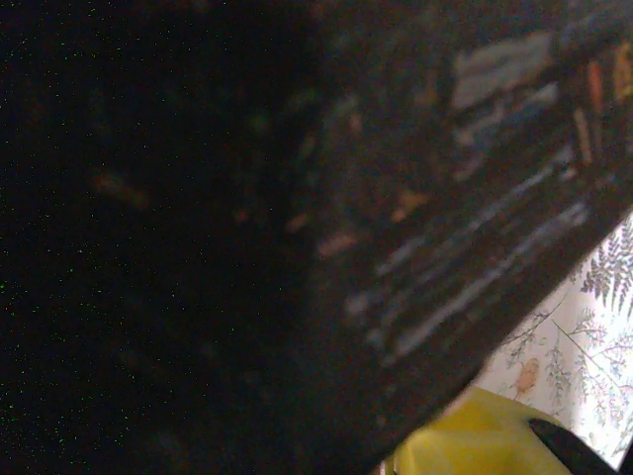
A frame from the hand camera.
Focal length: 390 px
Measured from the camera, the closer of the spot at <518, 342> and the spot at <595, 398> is the spot at <518, 342>.
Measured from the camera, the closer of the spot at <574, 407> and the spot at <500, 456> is the spot at <500, 456>.
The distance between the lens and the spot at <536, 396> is 21.4 centimeters.
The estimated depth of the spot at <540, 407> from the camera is 21.9 centimeters.
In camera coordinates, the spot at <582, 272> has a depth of 22.5 centimeters.
